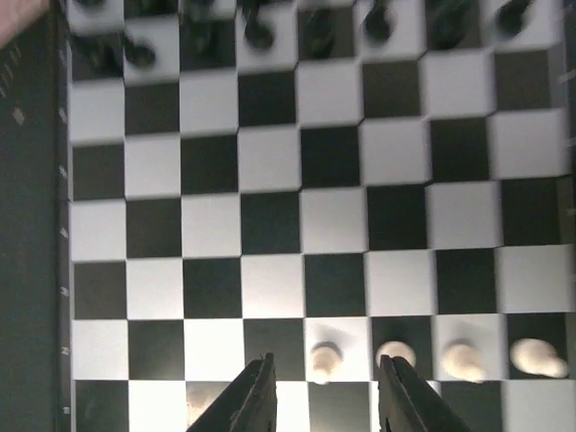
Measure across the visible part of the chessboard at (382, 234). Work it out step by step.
Real size ≈ 26.1 cm
Endpoints: (60, 234), (573, 234)
Size in the image = 573 − 60 = 513 px
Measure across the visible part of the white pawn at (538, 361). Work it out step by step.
Real size ≈ 1.5 cm
Endpoints: (537, 374), (542, 341)
Size in the image = √((542 − 537)² + (374 − 341)²) = 33 px
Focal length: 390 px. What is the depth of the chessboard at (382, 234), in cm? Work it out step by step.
Depth = focal length × real size / size in the image = 390 × 26.1 / 513 = 19.8 cm
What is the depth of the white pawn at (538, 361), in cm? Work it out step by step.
Depth = focal length × real size / size in the image = 390 × 1.5 / 33 = 17.7 cm
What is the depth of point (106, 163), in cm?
20.9
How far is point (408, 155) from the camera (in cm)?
19.2
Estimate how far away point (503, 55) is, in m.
0.189
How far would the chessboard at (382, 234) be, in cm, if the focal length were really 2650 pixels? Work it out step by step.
Depth = focal length × real size / size in the image = 2650 × 26.1 / 513 = 134.8 cm
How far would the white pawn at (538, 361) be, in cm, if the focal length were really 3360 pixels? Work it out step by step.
Depth = focal length × real size / size in the image = 3360 × 1.5 / 33 = 152.7 cm
